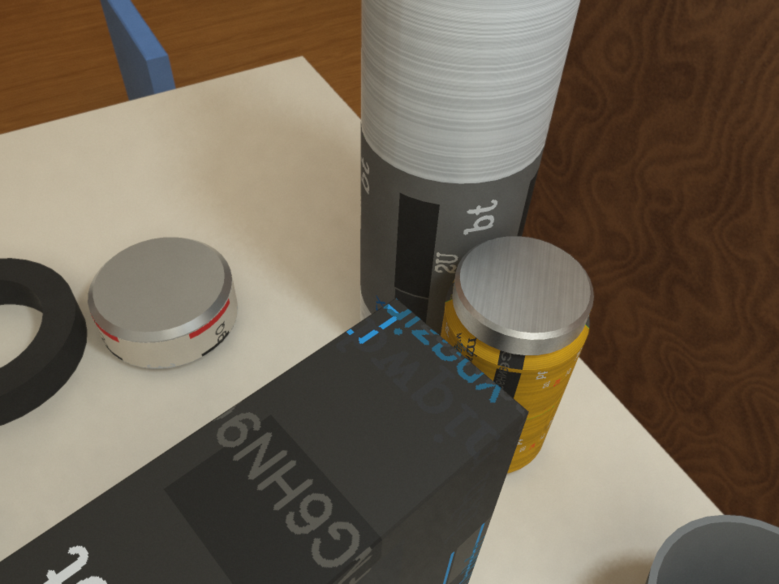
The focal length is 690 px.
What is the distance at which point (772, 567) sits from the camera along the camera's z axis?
0.955ft

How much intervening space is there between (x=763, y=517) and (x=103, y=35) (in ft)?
7.276

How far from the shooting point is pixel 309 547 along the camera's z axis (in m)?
0.183

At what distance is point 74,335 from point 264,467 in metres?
0.259

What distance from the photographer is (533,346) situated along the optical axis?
0.947 feet

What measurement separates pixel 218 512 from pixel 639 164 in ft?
1.922

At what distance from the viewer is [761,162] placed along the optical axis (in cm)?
54.9

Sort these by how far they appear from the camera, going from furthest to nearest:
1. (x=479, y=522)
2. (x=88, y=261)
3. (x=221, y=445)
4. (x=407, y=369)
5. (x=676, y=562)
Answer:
(x=88, y=261) → (x=676, y=562) → (x=479, y=522) → (x=407, y=369) → (x=221, y=445)

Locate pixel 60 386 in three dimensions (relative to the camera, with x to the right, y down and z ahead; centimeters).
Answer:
(-19.3, 5.5, 40.3)

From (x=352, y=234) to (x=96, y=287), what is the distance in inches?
6.93

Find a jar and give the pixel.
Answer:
(521, 325)

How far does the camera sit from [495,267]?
0.309 m

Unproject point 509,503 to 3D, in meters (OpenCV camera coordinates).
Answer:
(0.064, 0.113, 0.367)

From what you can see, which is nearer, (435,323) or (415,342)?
(415,342)

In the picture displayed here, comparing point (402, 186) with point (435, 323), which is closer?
point (402, 186)

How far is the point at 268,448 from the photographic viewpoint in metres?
0.202

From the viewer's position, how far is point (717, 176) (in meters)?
0.590

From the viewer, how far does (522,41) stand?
253 mm
